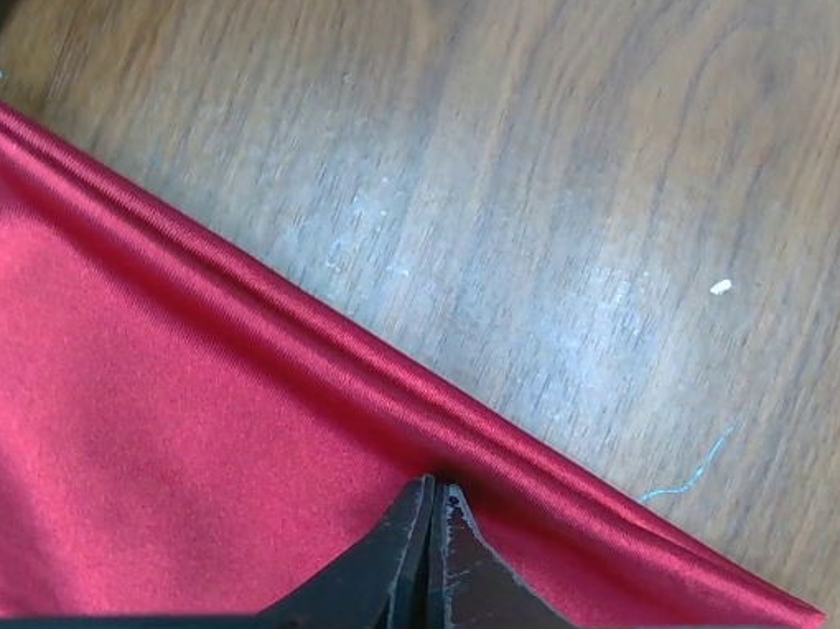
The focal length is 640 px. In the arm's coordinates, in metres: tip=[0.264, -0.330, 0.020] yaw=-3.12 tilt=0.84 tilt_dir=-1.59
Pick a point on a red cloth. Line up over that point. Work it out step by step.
Red cloth: pixel (168, 435)
Going straight down, the gripper lands at: (434, 494)
Gap right in the image ≈ -0.061 m
Gap up in the image ≈ 0.014 m
Image right, in the arm's axes = (cos(yaw), sin(yaw)) = (cos(-3.12), sin(-3.12)) = (-1.000, -0.022)
Image up, in the arm's axes = (-sin(yaw), cos(yaw)) = (0.022, -1.000)
Move = gap right × image right + gap up × image up = -0.061 × (-1.000, -0.022) + 0.014 × (0.022, -1.000) = (0.061, -0.013) m
Goal = tip + move = (0.264, -0.330) + (0.061, -0.013) = (0.325, -0.343) m
Length of the move = √(0.061² + (-0.013)²) = 0.062 m
Lined up already (within 0.02 m)? 0.062 ≥ 0.02, so no
